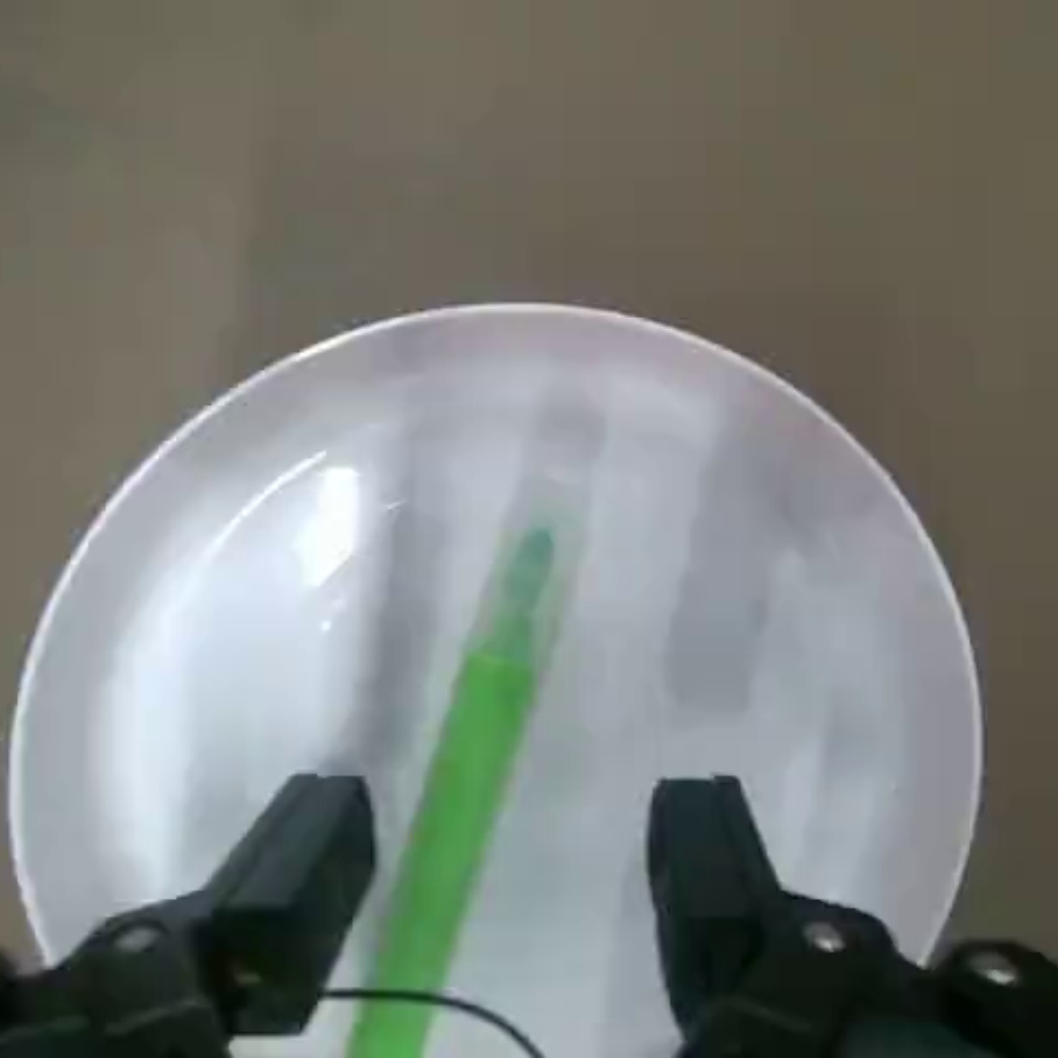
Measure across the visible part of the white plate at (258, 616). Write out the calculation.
True size ≈ 17.7 cm
Edge pixels: (58, 584), (976, 758)
Size in the image = sqrt((976 - 58)^2 + (758 - 584)^2) = 934 px
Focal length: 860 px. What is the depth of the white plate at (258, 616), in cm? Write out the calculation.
Distance from the camera = focal length * true size / size in the image = 860 * 17.7 / 934 = 16.3 cm
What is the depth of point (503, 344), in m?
0.154
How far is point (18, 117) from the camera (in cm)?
15.3
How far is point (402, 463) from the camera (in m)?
0.161
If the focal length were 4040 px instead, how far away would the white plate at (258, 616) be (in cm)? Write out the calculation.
Distance from the camera = focal length * true size / size in the image = 4040 * 17.7 / 934 = 76.6 cm
